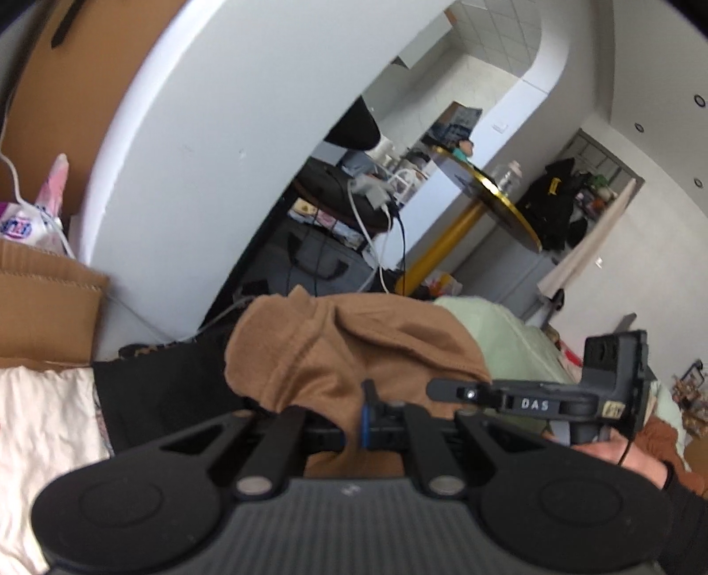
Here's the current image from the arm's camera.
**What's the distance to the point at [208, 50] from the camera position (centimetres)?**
That's 24.7 cm.

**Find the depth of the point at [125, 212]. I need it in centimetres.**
About 32.5 cm.

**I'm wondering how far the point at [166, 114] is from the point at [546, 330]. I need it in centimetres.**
That's roughly 232.5 cm.

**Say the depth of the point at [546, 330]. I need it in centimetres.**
The camera is 196.4 cm from the point at [546, 330].

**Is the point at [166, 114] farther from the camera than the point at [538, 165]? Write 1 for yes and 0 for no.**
0

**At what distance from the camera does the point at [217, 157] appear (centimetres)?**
The point at [217, 157] sits about 36.0 cm away.

